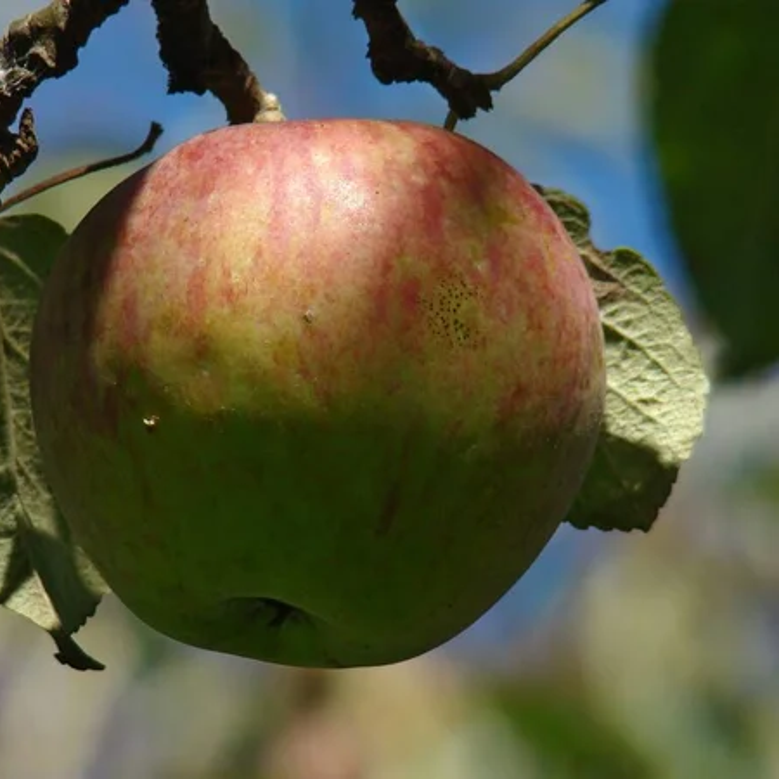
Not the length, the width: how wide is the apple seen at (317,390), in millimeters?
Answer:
70 millimeters
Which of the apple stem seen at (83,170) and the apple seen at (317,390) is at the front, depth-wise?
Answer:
the apple
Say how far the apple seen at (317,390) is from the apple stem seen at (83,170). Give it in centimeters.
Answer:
6.3 centimeters
